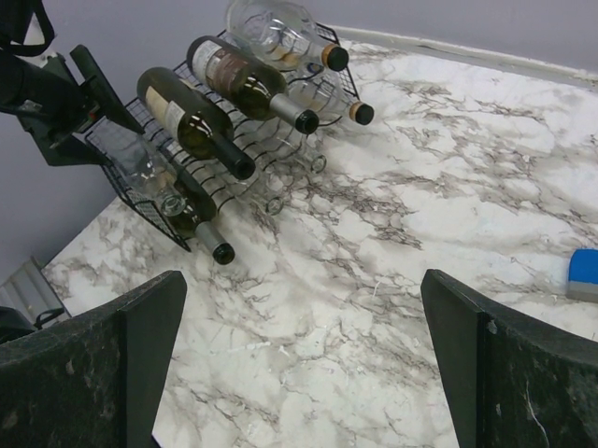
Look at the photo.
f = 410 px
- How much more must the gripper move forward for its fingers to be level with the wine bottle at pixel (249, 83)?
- That'd be 39.7 cm.
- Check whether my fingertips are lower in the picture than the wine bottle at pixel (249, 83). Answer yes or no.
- Yes.
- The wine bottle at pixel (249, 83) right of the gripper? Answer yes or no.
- No.
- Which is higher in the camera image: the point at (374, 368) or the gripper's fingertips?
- In the camera image, the gripper's fingertips appear higher than the point at (374, 368).
